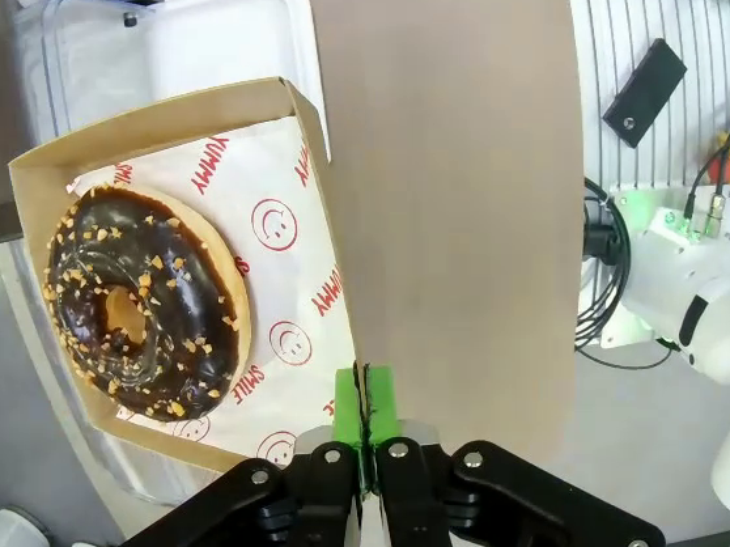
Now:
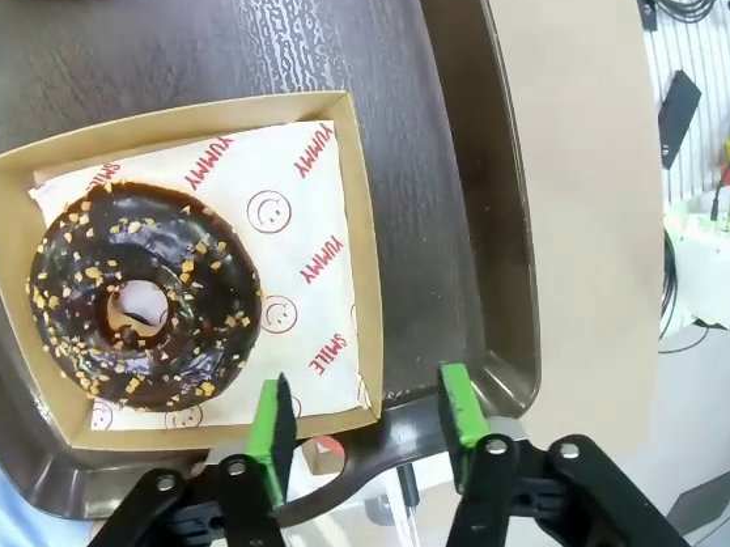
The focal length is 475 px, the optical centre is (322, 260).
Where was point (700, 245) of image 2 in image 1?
[663, 241]
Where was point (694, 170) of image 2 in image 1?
[672, 158]
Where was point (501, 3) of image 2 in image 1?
out of view
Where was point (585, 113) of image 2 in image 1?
[470, 40]
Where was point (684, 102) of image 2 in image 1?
[663, 75]
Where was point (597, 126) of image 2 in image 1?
[486, 56]
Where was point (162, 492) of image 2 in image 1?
on the gripper
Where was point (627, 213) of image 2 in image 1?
[526, 164]
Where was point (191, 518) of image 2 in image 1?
on the gripper
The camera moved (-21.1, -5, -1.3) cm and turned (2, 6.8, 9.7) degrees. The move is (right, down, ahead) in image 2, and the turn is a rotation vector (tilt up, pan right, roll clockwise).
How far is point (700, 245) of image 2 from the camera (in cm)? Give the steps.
Match in image 1: (663, 241)
Lens distortion: too large to triangulate
Estimated depth ≈ 56.1 cm
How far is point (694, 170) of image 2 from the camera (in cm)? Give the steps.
Match in image 1: (672, 158)
Lens distortion: too large to triangulate
Estimated depth ≈ 58.8 cm
